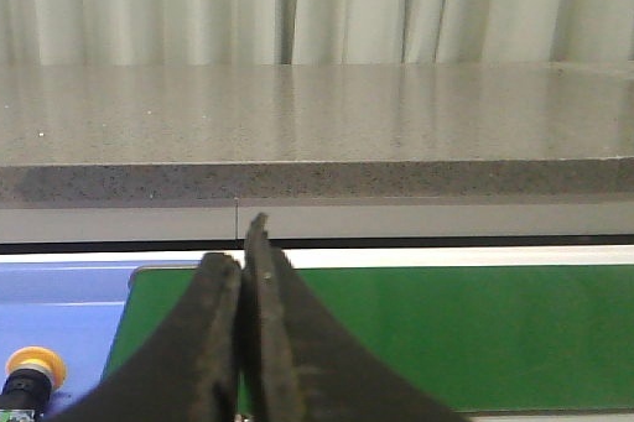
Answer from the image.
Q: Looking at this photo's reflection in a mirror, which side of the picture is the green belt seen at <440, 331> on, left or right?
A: left
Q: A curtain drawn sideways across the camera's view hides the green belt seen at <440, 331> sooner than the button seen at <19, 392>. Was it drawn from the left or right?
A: right
